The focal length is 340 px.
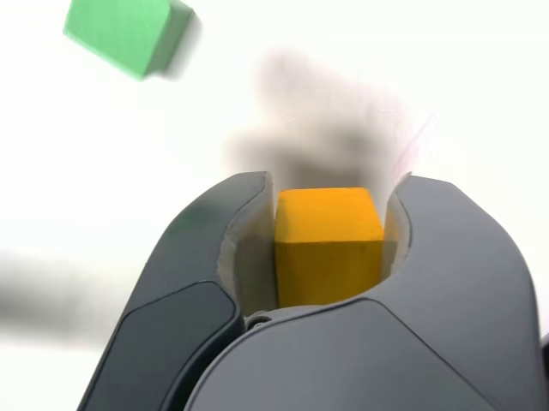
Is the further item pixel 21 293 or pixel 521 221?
pixel 21 293

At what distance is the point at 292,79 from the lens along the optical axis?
19.7cm

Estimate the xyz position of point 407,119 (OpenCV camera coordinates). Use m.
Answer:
(0.083, -0.054, 0.206)

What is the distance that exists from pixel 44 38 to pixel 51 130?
2.20 inches

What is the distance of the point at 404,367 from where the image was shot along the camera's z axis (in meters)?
0.05

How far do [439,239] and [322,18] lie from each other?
15.2cm

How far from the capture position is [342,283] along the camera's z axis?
11.8 centimetres

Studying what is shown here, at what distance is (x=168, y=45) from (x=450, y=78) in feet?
0.52

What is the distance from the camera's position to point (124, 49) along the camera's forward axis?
15.7cm

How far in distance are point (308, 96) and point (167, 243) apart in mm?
144

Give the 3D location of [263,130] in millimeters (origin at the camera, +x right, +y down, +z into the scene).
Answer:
(-5, -48, 214)

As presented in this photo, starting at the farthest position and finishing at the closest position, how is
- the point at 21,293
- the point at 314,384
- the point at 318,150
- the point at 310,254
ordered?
1. the point at 21,293
2. the point at 318,150
3. the point at 310,254
4. the point at 314,384

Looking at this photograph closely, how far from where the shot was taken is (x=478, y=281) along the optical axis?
0.07m

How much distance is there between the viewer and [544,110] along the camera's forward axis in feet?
0.65

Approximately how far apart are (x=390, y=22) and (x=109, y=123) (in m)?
0.18

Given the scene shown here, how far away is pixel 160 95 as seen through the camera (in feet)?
0.67

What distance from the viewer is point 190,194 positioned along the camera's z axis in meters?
0.24

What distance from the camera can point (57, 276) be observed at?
0.28 meters

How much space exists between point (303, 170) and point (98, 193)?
14.8 centimetres

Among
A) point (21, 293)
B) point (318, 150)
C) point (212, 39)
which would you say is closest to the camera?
point (212, 39)

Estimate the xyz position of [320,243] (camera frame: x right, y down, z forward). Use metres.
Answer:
(0.016, 0.013, 0.112)

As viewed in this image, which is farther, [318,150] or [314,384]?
[318,150]
